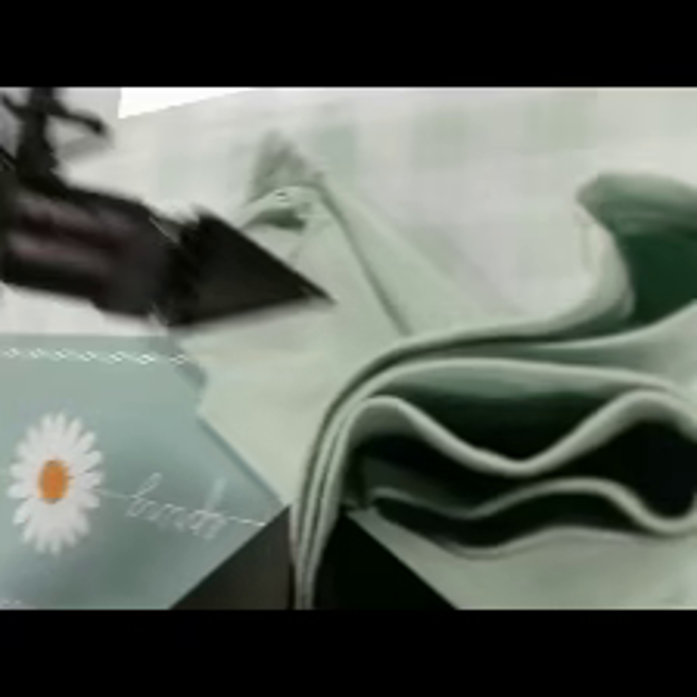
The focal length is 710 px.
depth from camera for the spot at column 424, row 182
I need it in millimetres. Format: JSON
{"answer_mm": 466}
Q: distance between the spot at column 527, row 262 and the spot at column 163, row 138, in millimetres? Format: JSON
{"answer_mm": 333}
Tell me the distance from the viewpoint to the spot at column 527, row 262. I need it in millimetres. Format: JSON
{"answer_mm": 424}
Which of the spot at column 163, row 138 and the spot at column 409, row 126 is at the greater distance from the camera? Format: JSON
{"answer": "spot at column 163, row 138"}
How long would a straight line from the spot at column 424, row 182 to the spot at column 409, row 126 be, in millimetres? Format: JSON
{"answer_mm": 43}
depth of the spot at column 430, row 166
I need it in millimetres. Format: JSON
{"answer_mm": 466}
what is distance of the spot at column 387, row 138 to the camera
I need it in millimetres. Format: JSON
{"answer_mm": 485}
The spot at column 430, row 166 to the spot at column 387, row 138, how far, in millimetres? Format: JSON
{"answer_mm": 41}
